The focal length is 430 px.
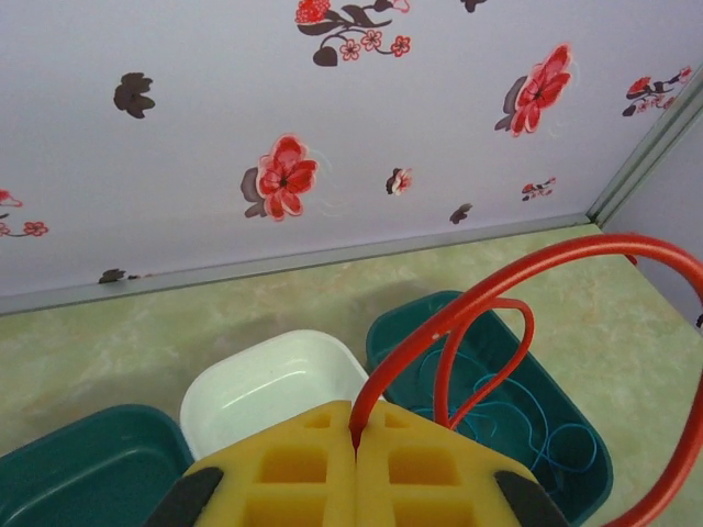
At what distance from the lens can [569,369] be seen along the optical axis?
53.4cm

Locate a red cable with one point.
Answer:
(528, 269)

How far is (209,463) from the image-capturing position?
0.07m

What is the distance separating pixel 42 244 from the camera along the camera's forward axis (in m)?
0.45

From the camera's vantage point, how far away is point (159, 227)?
1.593 feet

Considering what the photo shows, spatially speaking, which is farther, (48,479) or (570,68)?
(570,68)

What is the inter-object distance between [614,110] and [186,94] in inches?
22.51

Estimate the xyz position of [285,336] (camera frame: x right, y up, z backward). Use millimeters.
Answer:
(-65, -71, -419)

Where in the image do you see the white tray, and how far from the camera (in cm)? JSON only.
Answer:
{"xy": [264, 395], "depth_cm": 43.6}

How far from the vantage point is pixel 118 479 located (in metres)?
0.36

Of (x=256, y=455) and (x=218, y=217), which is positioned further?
(x=218, y=217)

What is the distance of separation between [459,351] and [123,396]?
1.200ft

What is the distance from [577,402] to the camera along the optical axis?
506 millimetres

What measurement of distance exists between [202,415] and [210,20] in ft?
1.12

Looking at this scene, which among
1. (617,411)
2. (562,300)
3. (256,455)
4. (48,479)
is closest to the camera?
(256,455)

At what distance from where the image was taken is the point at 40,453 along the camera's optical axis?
323 mm

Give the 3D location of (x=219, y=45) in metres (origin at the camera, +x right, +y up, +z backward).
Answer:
(-0.114, 0.187, -0.367)

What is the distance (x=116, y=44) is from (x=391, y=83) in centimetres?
25.7

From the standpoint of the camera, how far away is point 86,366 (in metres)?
0.43
